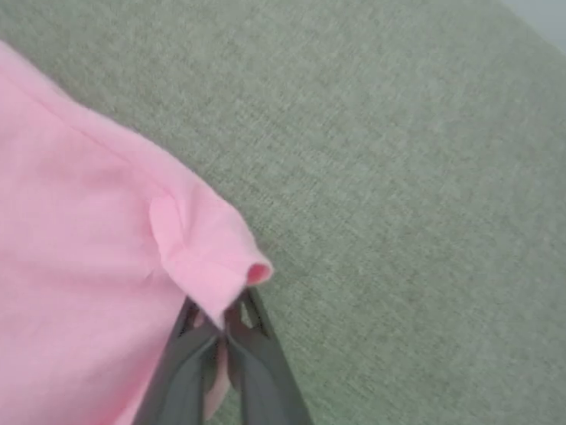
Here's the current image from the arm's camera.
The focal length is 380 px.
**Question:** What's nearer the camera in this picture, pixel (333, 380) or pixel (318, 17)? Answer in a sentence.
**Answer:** Pixel (333, 380) is closest.

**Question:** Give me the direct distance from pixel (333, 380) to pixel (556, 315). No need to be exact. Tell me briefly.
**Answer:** Straight line: 92 mm.

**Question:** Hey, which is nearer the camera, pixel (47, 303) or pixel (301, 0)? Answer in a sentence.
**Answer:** That would be pixel (47, 303).

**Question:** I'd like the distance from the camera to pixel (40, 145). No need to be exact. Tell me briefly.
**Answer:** About 107 mm from the camera.

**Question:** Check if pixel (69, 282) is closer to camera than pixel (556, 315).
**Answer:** Yes.

